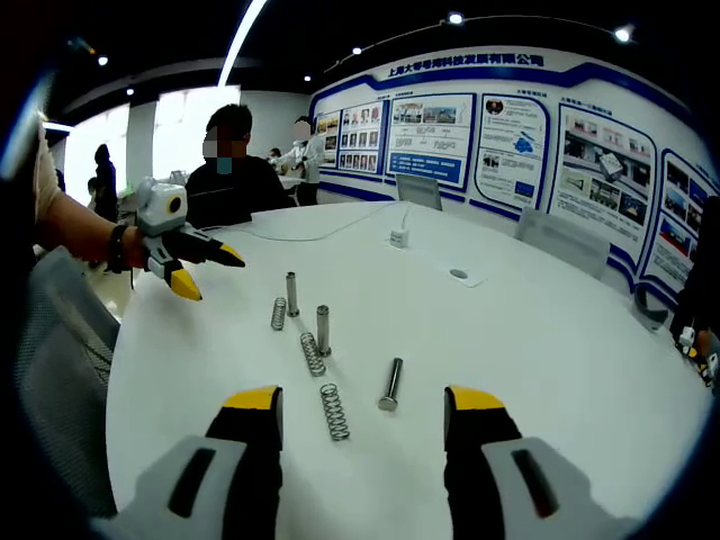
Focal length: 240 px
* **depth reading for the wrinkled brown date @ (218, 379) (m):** no wrinkled brown date in this image
